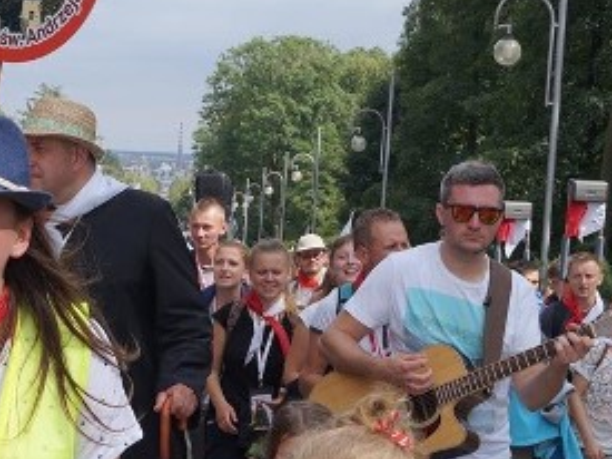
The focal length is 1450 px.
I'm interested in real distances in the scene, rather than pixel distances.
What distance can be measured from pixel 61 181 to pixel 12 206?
6.77 feet

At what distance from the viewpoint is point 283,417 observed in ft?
16.5

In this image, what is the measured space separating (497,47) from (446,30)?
18077 millimetres

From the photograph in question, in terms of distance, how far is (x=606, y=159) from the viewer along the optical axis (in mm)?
33981

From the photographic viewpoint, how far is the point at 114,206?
4535mm

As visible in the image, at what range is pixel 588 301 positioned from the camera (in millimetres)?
9770

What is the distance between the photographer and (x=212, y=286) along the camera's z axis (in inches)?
329

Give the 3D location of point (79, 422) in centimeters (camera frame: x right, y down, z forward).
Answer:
(-39, 33, 247)

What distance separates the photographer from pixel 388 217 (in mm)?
8034

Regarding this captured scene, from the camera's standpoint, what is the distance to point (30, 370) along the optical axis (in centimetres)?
246

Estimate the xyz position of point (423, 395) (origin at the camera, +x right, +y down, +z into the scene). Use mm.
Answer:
(410, 586, 5178)

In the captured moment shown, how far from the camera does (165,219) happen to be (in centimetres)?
461

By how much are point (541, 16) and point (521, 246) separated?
5801mm

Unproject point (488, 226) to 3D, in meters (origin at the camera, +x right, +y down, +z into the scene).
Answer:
(0.63, -0.01, 5.19)

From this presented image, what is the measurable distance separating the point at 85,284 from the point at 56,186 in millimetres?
1805

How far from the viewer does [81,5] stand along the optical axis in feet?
16.0

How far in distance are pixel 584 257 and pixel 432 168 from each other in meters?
38.4
